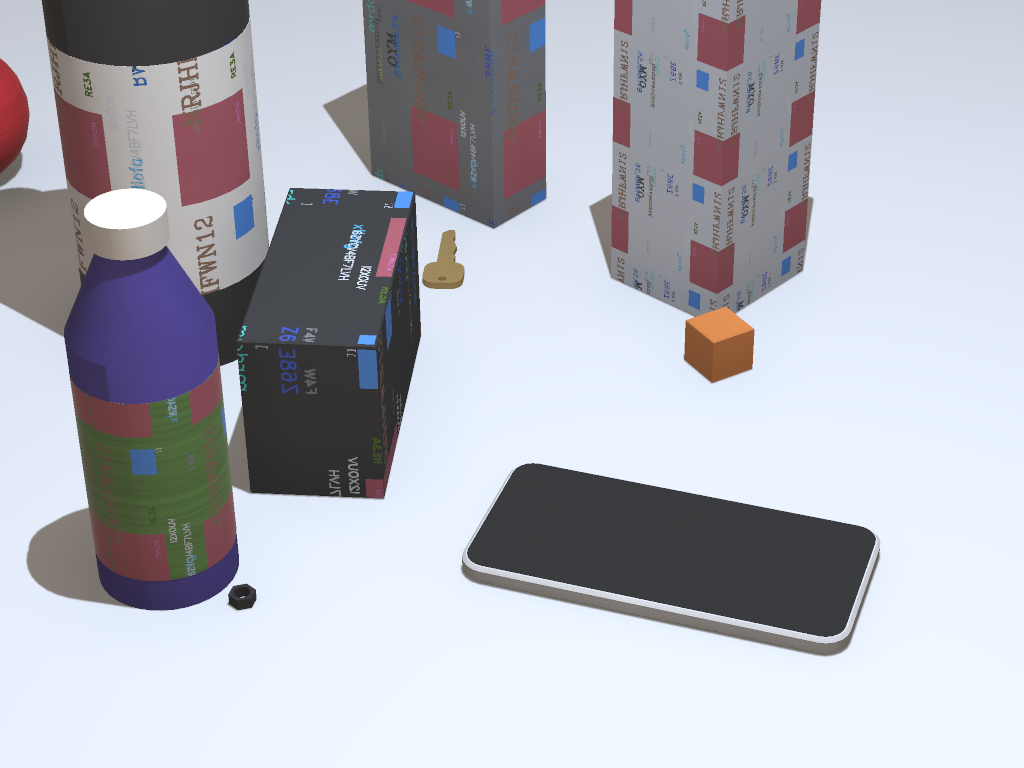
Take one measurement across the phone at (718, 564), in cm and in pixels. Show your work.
Physical size ≈ 15.8 cm
Edges: (483, 518), (865, 594)
Size in the image = √((865 - 483)² + (594 - 518)²) = 389 px
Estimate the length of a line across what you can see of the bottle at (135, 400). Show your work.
Physical size ≈ 5.6 cm
Edges: (74, 408), (221, 390)
Size in the image = √((221 - 74)² + (408 - 390)²) = 148 px
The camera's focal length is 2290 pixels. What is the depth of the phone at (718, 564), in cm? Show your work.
Depth = focal length × physical size / size in the image = 2290 × 15.8 / 389 = 93.0 cm
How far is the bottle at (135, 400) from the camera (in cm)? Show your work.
Depth = focal length × physical size / size in the image = 2290 × 5.6 / 148 = 86.6 cm
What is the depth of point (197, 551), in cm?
89.7
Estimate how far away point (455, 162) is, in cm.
115.0
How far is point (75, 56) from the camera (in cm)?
96.7
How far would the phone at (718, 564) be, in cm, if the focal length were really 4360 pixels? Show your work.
Depth = focal length × physical size / size in the image = 4360 × 15.8 / 389 = 177.1 cm
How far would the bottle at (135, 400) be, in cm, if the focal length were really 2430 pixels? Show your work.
Depth = focal length × physical size / size in the image = 2430 × 5.6 / 148 = 91.9 cm
